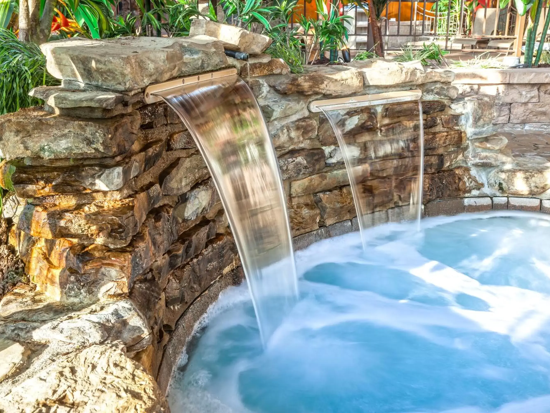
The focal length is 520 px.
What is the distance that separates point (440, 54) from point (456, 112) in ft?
5.56

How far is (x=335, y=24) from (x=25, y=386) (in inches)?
154

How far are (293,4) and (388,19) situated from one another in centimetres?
514

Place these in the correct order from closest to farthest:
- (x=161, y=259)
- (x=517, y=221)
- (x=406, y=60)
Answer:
(x=161, y=259)
(x=517, y=221)
(x=406, y=60)

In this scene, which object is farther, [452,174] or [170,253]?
[452,174]

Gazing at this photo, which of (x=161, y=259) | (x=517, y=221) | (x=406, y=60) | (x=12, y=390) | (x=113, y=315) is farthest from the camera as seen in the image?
(x=406, y=60)

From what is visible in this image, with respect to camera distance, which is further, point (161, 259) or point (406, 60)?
point (406, 60)

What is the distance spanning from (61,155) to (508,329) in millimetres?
2663

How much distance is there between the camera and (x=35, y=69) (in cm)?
272

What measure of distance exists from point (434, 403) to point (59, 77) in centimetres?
240

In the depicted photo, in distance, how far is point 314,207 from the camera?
13.5ft

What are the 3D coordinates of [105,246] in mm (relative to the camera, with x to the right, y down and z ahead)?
(-768, 179, 2348)

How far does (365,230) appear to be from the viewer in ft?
14.2

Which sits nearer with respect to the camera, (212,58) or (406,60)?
(212,58)

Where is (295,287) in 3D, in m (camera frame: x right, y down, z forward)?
(0.14, 0.54, 3.47)

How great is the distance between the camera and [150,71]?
2542 millimetres

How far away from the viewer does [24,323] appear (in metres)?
2.04

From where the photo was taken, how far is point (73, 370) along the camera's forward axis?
1.77 meters

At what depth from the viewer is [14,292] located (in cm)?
230

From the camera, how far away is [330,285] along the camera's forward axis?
3626 millimetres

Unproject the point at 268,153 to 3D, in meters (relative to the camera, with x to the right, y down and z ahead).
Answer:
(-0.04, -0.35, 3.40)

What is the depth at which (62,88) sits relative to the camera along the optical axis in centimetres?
248

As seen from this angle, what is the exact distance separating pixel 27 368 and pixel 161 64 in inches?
60.8
